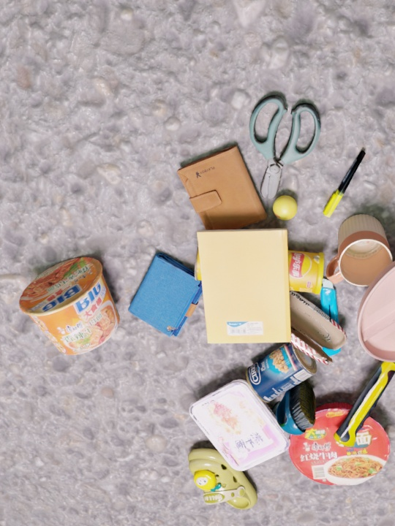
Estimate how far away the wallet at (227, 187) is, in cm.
109.4
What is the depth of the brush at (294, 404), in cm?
121.9
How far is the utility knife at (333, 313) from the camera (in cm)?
119.8
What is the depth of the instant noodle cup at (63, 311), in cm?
115.6
